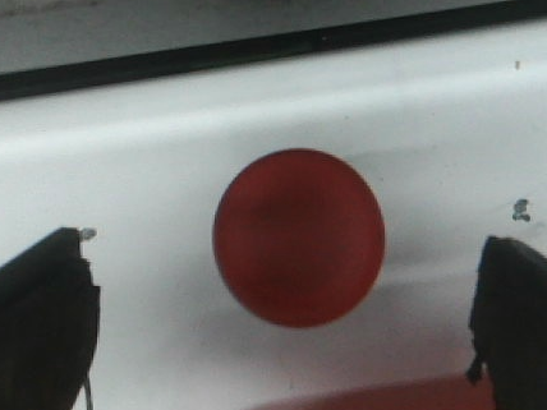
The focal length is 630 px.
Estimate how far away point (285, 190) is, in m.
0.145
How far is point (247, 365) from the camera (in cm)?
20.0
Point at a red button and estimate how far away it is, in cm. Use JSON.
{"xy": [298, 236], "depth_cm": 14.2}
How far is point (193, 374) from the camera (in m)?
0.202
